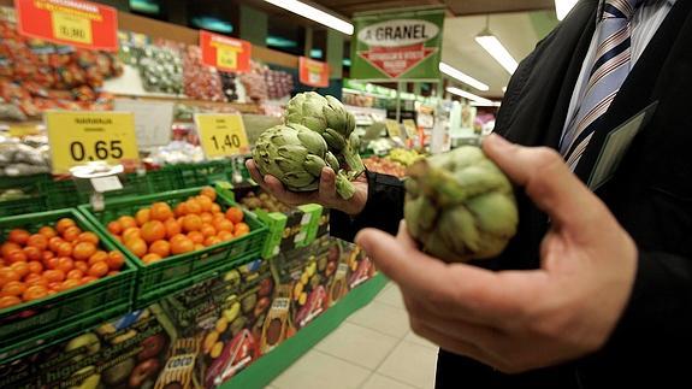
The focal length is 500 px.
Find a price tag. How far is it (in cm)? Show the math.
Location: (90, 137)
Opposite edges: (48, 140), (135, 137)
Size in the image = √((135 − 48)² + (140 − 137)²) = 87 px
Physical size ≈ 19.3 cm
Depth = focal length × physical size ÷ size in the image = 500 × 19.3 ÷ 87 = 110.9 cm
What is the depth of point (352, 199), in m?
0.820
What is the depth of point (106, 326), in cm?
96.2
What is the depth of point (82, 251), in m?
0.983
